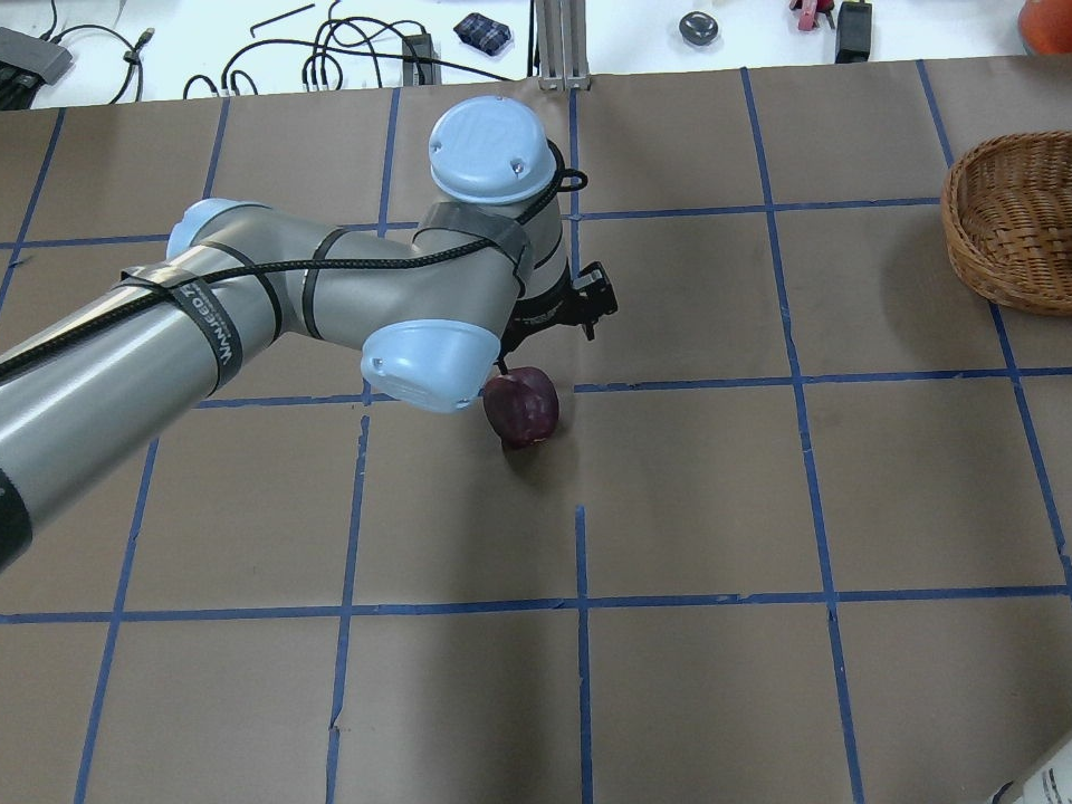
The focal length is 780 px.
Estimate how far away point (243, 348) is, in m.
0.453
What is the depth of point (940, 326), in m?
0.895
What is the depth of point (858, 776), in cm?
71.2
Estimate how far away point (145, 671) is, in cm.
78.0
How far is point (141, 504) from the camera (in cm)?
86.0
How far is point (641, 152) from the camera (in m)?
1.021
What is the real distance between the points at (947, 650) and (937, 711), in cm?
5.8
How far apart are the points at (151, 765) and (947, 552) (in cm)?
80.8
